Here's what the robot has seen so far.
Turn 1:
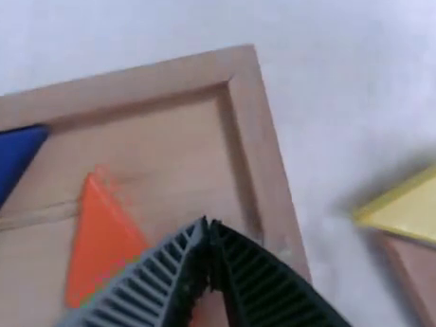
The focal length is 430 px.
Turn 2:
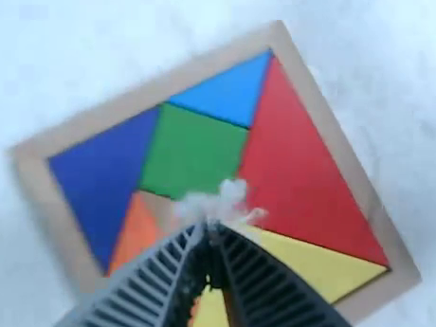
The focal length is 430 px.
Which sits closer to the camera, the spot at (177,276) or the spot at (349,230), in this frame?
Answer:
the spot at (177,276)
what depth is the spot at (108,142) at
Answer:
0.158 meters
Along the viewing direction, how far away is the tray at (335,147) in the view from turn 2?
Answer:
0.169 meters
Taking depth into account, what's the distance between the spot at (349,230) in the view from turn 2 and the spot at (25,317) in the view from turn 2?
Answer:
0.124 meters
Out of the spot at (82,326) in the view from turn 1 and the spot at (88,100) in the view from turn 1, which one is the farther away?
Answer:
the spot at (88,100) in the view from turn 1
